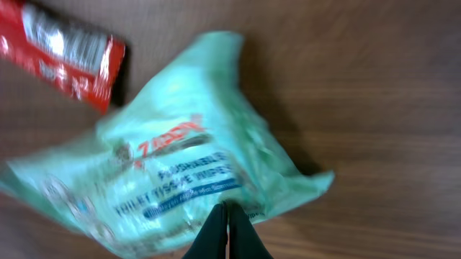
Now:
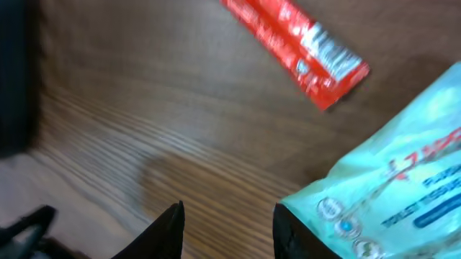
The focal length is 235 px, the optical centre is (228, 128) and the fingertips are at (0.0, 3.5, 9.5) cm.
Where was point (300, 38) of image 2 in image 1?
[24, 34]
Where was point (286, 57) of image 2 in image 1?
[26, 61]
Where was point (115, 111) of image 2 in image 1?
out of view
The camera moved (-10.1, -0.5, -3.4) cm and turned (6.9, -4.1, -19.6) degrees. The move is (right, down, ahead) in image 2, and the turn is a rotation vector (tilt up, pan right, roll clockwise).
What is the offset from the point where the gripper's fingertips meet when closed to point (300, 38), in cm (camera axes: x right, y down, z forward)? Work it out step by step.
In image 1: (24, 34)
Lens distortion: small
Without the rotation = (24, 34) rotated by (-6.9, 4.1, 19.6) degrees = (95, 16)
Shift in x = 95 − 300 = -205 px
Pixels from centre = 95 − 228 = -133 px
Depth = (focal length × move right − pixels from centre × move ahead) / shift = (235 × (-10.1) − (-133) × (-3.4)) / (-205) = (-2373.5 − 452.2) / (-205) = -2825.7 / (-205) = 13.8 cm
Right of the camera = (x − centre x) × depth / focal length = (300 − 228) × 13.8 / 235 = 4.2 cm
Down from the camera = (y − centre y) × depth / focal length = (38 − 128) × 13.8 / 235 = -5.3 cm
From the fingertips = (right, down, depth) − fingertips = (4.2, -5.3, 13.8) − (0.0, 3.5, 9.5) = (4.2, -8.8, 4.3) cm
Between the fingers? no
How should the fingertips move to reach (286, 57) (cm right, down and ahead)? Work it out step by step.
In image 1: (26, 61)
Lens distortion: small
Without the rotation = (26, 61) rotated by (-6.9, 4.1, 19.6) degrees = (86, 38)
Shift in x = 86 − 286 = -200 px
Pixels from centre = 86 − 228 = -142 px
Depth = (focal length × move right − pixels from centre × move ahead) / shift = (235 × (-10.1) − (-142) × (-3.4)) / (-200) = (-2373.5 − 482.8) / (-200) = -2856.3 / (-200) = 14.3 cm
Right of the camera = (x − centre x) × depth / focal length = (286 − 228) × 14.3 / 235 = 3.5 cm
Down from the camera = (y − centre y) × depth / focal length = (57 − 128) × 14.3 / 235 = -4.3 cm
From the fingertips = (right, down, depth) − fingertips = (3.5, -4.3, 14.3) − (0.0, 3.5, 9.5) = (3.5, -7.8, 4.8) cm
Between the fingers? no
